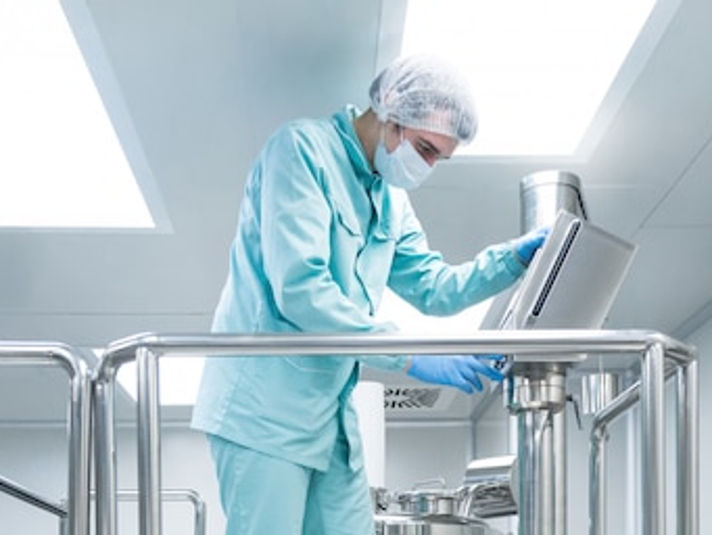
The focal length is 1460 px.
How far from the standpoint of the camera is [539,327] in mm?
2135

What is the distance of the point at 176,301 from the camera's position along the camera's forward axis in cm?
528

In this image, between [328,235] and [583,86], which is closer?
[328,235]

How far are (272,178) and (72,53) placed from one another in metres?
0.96

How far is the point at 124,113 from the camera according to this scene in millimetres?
3314

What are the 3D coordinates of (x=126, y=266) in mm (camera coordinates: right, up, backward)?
(-753, 3, -4792)

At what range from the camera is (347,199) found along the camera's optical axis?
7.84 ft

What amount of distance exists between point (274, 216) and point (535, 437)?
514 mm

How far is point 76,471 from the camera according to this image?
5.60 feet

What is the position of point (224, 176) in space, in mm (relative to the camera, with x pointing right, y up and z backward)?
(-339, 234, -3775)

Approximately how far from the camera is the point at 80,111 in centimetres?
347

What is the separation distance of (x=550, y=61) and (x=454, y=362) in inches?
42.0

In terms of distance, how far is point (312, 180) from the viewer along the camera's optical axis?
228cm

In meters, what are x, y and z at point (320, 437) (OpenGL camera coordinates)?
(-0.05, -0.26, -2.23)

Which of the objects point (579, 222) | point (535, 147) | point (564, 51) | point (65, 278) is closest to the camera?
point (579, 222)

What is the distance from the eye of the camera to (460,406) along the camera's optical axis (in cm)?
736

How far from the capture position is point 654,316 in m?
5.55

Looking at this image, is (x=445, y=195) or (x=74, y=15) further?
(x=445, y=195)

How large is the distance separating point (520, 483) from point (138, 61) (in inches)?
52.9

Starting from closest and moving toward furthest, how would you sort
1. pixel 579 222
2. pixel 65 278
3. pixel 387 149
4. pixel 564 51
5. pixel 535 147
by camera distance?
1. pixel 579 222
2. pixel 387 149
3. pixel 564 51
4. pixel 535 147
5. pixel 65 278

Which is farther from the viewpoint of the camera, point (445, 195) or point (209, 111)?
point (445, 195)

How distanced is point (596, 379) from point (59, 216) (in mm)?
1646

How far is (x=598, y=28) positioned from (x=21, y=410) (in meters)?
5.06
